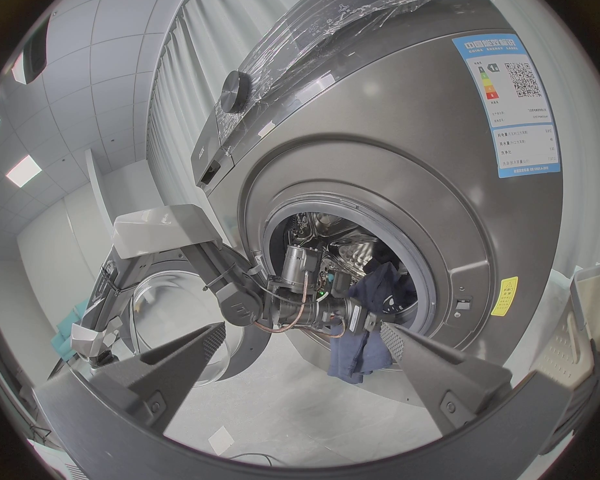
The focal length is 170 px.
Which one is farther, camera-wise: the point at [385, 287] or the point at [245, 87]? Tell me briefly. The point at [385, 287] is further away.
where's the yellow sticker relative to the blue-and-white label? The yellow sticker is below the blue-and-white label on the front of the machine.
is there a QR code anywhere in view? Yes, there's one printed on the label at the upper right of the machine.
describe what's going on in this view A robot arm is reaching into the open drum of a dark grey front-loading washer, with dark blue fabric hanging out of the opening. The washer's round door is swung open to the left, and two grey gripper fingers show at the bottom of the frame. Behind it are pale curtains and a tiled ceiling with a lit panel.
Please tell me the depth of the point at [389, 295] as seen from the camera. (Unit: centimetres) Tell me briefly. About 35.5 centimeters from the camera.
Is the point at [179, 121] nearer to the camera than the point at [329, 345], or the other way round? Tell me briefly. The closer one is the point at [329, 345].
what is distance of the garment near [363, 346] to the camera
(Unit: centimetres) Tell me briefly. Looks like 27.0 centimeters.
